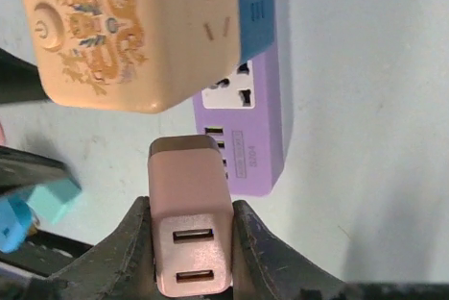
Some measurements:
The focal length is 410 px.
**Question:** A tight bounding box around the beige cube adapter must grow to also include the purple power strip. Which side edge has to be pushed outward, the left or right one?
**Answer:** right

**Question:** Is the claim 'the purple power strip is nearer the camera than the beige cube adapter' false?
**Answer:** yes

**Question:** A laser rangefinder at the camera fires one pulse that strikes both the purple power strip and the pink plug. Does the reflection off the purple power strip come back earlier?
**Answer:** no

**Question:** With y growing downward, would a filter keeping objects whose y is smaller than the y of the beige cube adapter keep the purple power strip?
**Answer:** no

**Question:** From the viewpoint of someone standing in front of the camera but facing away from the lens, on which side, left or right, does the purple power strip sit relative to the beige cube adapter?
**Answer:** right

